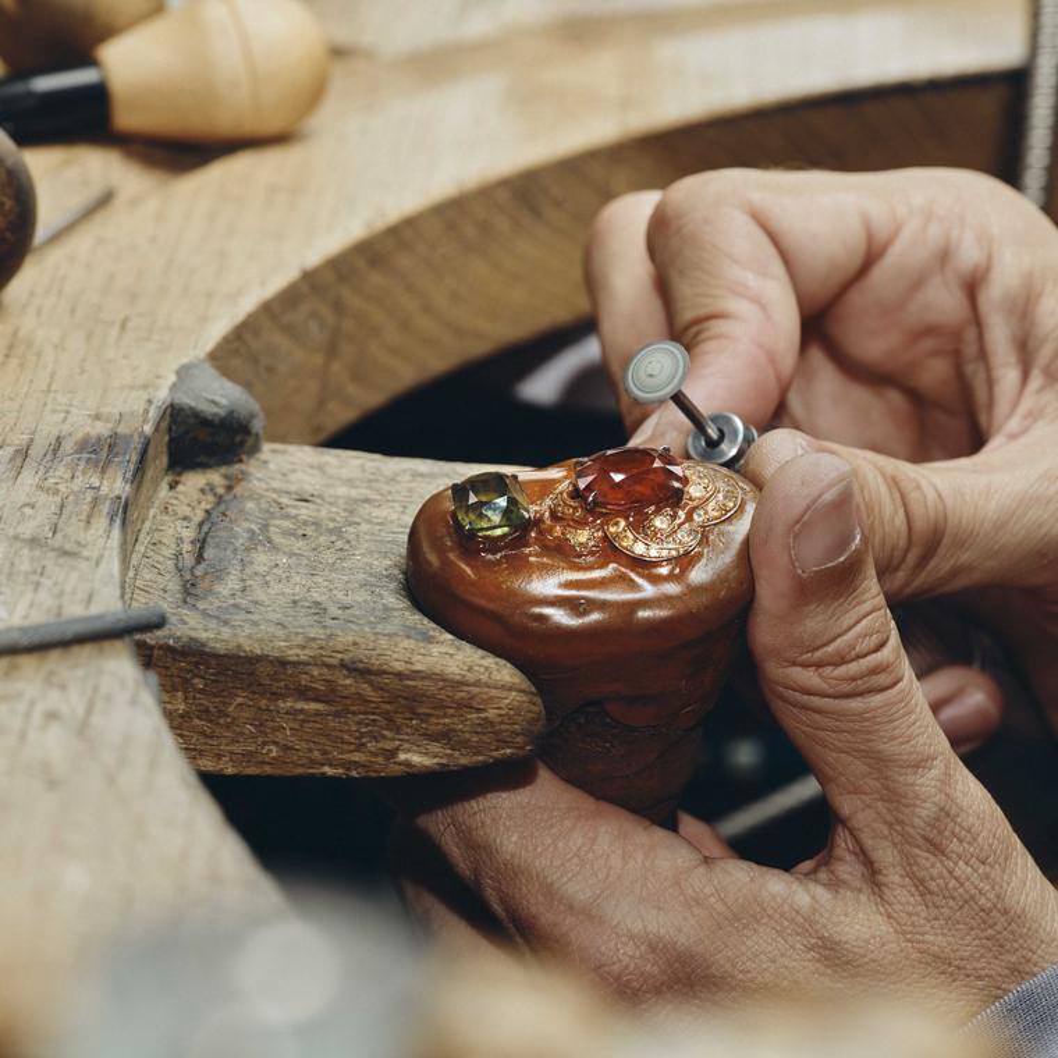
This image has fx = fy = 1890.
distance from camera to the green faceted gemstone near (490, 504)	316 millimeters
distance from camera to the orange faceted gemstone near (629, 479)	323 millimeters
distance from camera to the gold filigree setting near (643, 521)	320 millimeters
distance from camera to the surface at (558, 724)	337 millimeters
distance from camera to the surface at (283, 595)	325 millimeters
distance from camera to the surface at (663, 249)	453 millimeters
